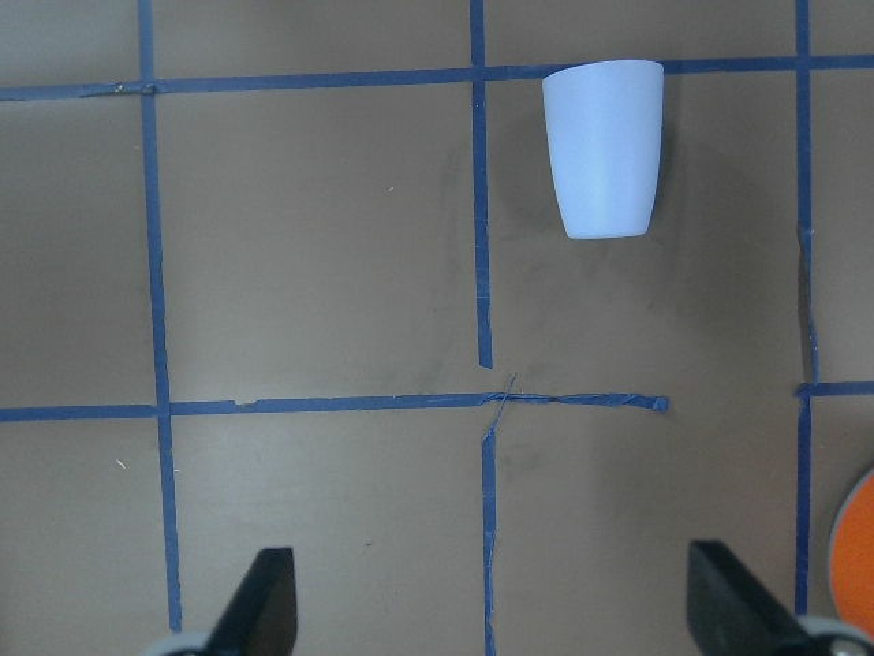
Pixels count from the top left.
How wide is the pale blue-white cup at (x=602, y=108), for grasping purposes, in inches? 2.8
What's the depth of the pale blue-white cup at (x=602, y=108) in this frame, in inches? 15.6
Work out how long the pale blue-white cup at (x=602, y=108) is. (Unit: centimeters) 10.7
